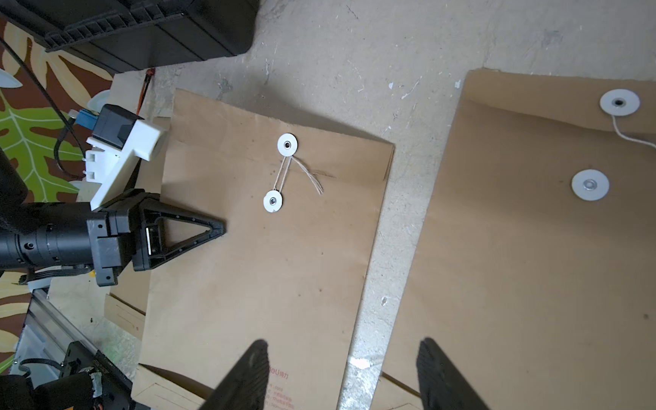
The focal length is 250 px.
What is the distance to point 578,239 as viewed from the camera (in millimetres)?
198

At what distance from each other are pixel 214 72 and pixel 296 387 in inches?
17.61

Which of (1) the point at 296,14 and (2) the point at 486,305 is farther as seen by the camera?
(1) the point at 296,14

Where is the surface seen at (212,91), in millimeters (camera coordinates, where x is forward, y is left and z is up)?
(429, 188, 172)

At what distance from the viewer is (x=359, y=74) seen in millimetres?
314

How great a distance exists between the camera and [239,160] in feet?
0.97

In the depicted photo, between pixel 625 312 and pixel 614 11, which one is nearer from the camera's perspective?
pixel 625 312

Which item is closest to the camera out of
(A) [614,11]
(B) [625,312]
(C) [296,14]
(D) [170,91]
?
(B) [625,312]

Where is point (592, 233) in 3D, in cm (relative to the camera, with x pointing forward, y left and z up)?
(19.5, -21.4, -2.1)

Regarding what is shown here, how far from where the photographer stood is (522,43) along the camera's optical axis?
241 mm

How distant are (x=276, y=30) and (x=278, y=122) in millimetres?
188

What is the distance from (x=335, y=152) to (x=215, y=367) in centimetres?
27.8

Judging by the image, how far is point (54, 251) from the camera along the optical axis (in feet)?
0.77

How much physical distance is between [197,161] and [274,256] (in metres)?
0.13

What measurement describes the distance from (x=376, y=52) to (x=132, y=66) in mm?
484

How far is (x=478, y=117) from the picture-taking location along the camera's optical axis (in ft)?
0.81

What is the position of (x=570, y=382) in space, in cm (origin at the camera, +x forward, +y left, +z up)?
(18.7, -18.9, -12.9)

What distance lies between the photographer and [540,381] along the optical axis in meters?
0.20

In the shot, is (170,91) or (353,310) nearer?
(353,310)

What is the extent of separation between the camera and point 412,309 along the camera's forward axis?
246 mm

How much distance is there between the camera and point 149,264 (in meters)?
0.27

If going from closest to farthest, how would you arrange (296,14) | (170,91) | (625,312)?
1. (625,312)
2. (296,14)
3. (170,91)

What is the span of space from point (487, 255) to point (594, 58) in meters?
0.19
